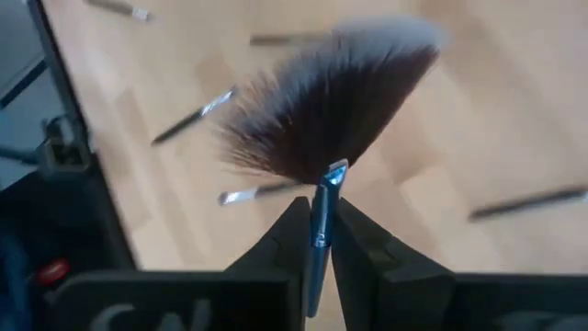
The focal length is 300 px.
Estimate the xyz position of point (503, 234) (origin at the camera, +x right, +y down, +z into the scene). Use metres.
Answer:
(0.183, 0.059, 0.253)

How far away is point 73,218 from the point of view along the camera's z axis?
15.95 inches

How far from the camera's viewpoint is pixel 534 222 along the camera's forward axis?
0.807 ft

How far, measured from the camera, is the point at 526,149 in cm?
25.1

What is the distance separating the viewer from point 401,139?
28.7 centimetres

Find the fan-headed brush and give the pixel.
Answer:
(332, 101)

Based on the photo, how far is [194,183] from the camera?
0.36 metres

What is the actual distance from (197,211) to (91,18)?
33.2 cm

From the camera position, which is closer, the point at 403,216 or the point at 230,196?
the point at 403,216

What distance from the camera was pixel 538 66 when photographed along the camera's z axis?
0.25 m

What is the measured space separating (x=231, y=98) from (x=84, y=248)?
0.28 meters

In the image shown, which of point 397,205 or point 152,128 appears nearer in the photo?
point 397,205

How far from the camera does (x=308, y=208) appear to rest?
0.308 ft

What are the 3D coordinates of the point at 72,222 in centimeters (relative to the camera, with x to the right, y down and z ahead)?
(-29.9, 7.6, 40.4)

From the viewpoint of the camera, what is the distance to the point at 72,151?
1.296 ft

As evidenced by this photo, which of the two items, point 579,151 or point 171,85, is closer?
point 579,151

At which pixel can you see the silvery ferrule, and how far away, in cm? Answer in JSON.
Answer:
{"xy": [321, 207], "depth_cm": 9.6}

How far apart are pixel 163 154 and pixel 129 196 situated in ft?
0.26

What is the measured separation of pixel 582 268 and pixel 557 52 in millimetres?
176
